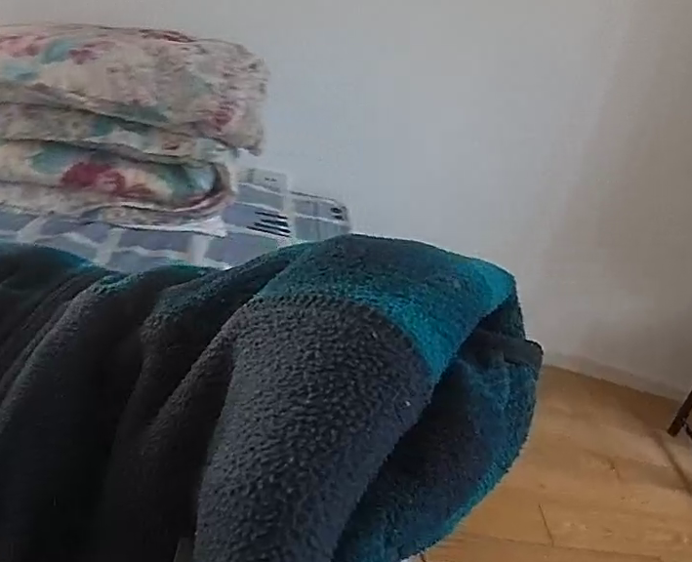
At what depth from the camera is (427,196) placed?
4.802 feet

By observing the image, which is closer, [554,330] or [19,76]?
[19,76]

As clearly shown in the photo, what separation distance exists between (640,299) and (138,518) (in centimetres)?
174.9

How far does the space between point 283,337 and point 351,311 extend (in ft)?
0.038

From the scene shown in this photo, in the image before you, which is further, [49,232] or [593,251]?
[593,251]

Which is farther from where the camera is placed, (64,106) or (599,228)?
(599,228)

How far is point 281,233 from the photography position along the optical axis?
1098 mm

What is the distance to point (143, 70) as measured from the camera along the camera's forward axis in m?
0.841

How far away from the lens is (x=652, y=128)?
1407 mm

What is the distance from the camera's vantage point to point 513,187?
4.802ft

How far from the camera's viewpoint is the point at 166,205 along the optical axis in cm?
94.8

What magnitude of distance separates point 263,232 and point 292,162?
0.386 m

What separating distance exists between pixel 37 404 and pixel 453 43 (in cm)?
138.0

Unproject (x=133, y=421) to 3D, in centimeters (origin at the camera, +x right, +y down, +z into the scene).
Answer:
(-4.5, 2.9, 11.7)

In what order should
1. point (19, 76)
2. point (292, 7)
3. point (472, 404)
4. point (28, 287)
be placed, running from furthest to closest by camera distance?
point (292, 7) > point (19, 76) > point (28, 287) > point (472, 404)

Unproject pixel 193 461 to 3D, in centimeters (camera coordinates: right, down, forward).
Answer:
(-2.9, 3.4, 10.7)

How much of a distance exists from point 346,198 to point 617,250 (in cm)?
76.1

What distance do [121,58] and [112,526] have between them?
88.4 cm

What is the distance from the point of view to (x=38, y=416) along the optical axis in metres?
0.116

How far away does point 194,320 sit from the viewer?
0.422 ft

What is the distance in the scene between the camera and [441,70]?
4.407ft

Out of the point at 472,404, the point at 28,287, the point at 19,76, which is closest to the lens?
the point at 472,404

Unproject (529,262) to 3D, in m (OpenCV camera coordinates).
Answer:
(0.488, -0.059, 1.545)
